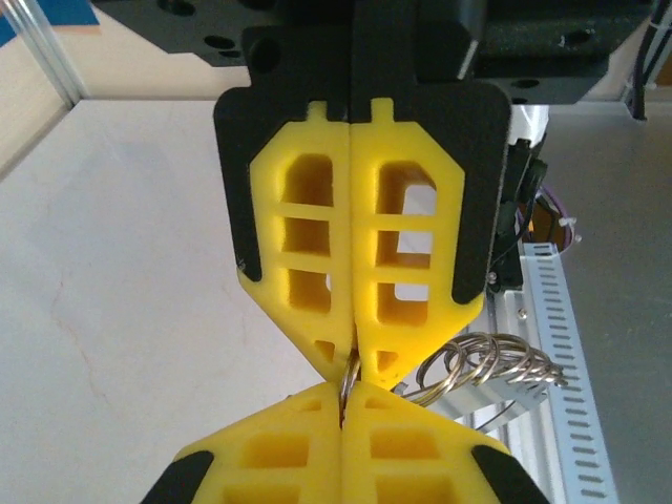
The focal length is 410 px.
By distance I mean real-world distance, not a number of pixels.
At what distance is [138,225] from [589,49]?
1.939ft

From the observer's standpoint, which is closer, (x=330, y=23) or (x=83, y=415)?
(x=330, y=23)

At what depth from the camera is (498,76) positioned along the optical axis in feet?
0.320

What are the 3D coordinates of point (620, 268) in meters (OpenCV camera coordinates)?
(0.323, 0.019, 0.466)

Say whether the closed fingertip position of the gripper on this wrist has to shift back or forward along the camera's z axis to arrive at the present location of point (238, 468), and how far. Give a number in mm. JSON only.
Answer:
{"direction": "back", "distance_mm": 33}

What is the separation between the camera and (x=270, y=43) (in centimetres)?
7.5

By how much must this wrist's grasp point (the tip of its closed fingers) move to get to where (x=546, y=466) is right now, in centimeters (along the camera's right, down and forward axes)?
(17.7, 14.8, 25.4)

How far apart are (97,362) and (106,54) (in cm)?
60.7

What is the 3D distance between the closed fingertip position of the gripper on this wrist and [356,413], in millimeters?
19

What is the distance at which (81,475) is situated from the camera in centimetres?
37.4

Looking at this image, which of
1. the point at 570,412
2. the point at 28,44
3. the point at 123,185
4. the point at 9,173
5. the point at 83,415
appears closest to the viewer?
the point at 570,412

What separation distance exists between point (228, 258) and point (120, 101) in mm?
497

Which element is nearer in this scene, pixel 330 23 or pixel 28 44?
pixel 330 23

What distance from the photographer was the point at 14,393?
16.96 inches

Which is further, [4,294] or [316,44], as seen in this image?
[4,294]

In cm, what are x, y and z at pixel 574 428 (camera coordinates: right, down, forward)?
(21.3, 15.9, 36.5)

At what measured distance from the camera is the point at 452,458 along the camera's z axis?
2.42 inches

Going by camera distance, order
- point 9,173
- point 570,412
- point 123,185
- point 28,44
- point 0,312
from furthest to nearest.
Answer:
point 28,44, point 9,173, point 123,185, point 0,312, point 570,412

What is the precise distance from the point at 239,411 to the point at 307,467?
0.372 m

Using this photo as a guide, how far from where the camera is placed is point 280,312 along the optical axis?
8.9 cm

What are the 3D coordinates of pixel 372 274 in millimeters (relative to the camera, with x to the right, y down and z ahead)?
(7, 4, 80)

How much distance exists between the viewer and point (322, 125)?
2.85 inches

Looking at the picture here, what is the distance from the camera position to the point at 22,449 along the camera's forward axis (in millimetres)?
393

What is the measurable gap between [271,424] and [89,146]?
0.791 metres

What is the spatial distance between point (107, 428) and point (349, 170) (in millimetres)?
439

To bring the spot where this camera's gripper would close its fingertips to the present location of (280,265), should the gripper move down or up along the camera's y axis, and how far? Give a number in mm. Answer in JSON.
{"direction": "up", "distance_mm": 32}

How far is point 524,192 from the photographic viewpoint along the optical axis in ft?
1.379
